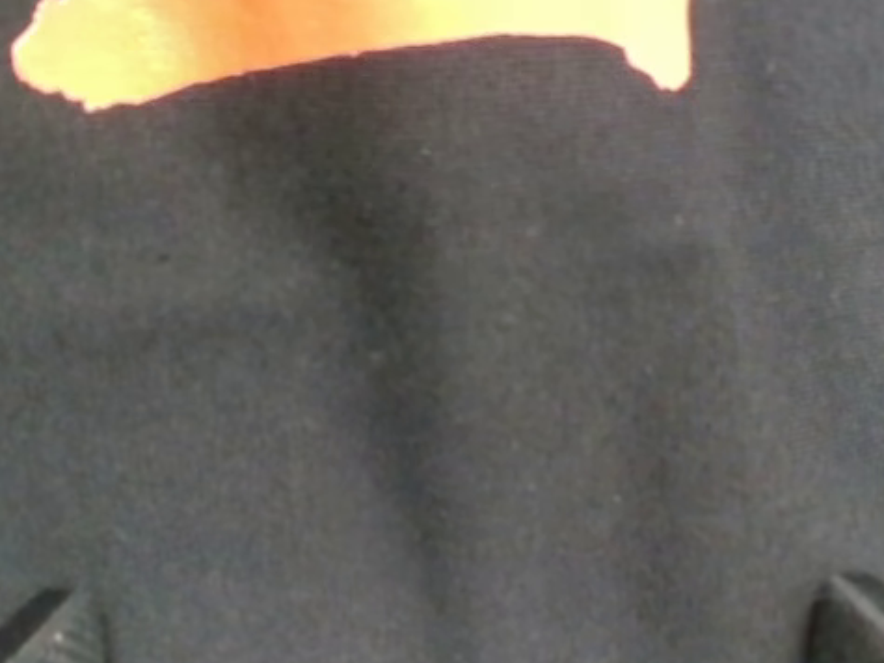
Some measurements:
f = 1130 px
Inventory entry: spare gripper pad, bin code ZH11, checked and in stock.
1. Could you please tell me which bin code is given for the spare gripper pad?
Bin code ZH11
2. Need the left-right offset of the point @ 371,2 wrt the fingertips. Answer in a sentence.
Measured left/right from the fingertips, the point @ 371,2 sits 0.3in left.
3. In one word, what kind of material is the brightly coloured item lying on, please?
Fabric
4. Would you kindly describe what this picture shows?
A wrist or gripper camera looks down at a dark, slightly creased cloth, with a glowing orange-yellow item partly in view along the top edge and gripper tips in the lower corners.
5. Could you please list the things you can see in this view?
A bright orange-yellow object, a dark cloth, and the tips of two gripper fingers.
